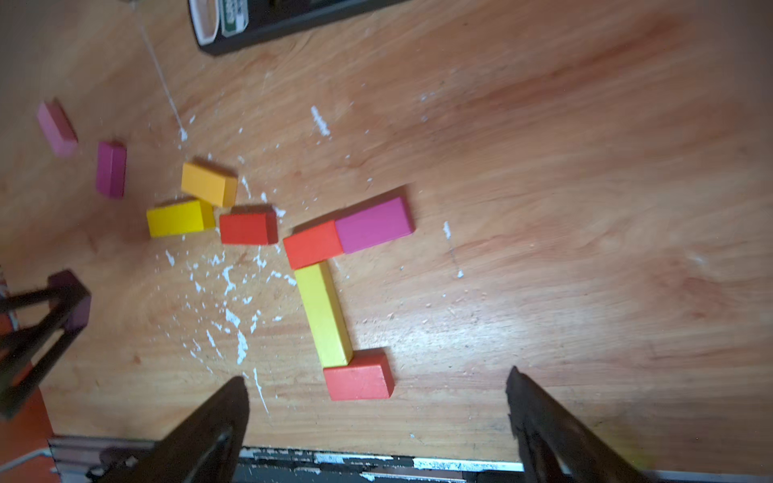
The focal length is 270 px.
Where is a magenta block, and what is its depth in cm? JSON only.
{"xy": [111, 153], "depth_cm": 32.1}
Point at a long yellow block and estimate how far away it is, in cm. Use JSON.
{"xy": [312, 277], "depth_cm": 24.5}
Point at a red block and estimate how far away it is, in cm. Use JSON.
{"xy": [363, 379], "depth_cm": 23.7}
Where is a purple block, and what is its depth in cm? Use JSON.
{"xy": [382, 223], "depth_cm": 21.4}
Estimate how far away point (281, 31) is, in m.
0.231
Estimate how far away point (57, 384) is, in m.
0.472
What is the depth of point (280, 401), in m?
0.297
